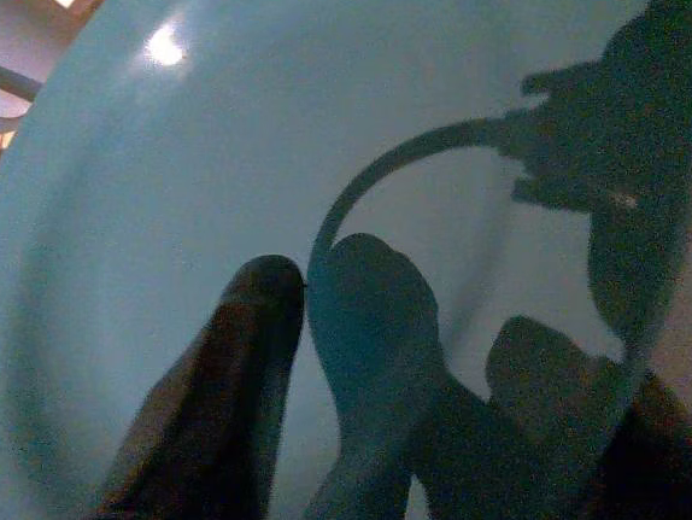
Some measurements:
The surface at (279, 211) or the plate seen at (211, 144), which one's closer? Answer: the surface at (279, 211)
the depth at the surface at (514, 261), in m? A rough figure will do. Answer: 0.08m
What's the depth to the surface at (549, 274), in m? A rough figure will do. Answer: 0.07m
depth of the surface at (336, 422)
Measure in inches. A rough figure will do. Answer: 4in
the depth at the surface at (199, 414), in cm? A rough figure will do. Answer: 6cm
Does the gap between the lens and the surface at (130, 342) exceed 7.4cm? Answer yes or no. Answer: yes
